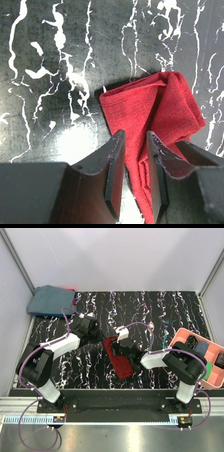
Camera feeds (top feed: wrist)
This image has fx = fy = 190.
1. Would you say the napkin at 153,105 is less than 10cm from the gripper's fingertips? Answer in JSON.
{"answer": true}
